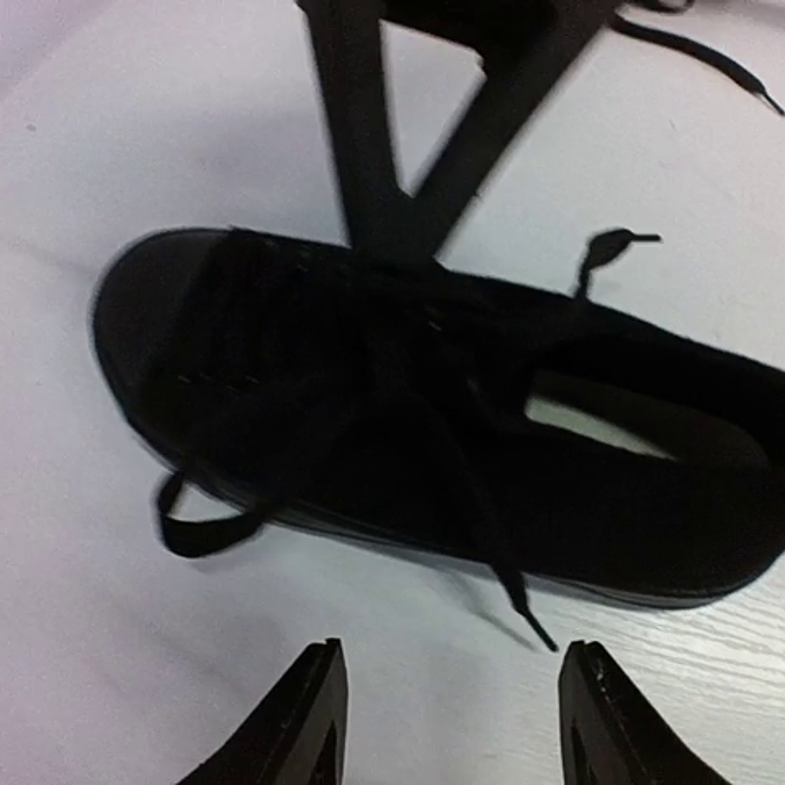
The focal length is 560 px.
> Please tell me how far I should go up or down in the gripper's frame to center on the shoe at (337,391). (Unit: cm) Tell me briefly.
Just 2.3 cm up.
> Determine if the end effector, advanced 4 cm along its pointing direction, would still be short of the shoe at (337,391). (Y/N)
Y
> Looking at this frame, should the TCP go left to align with the shoe at (337,391)? (Y/N)
Y
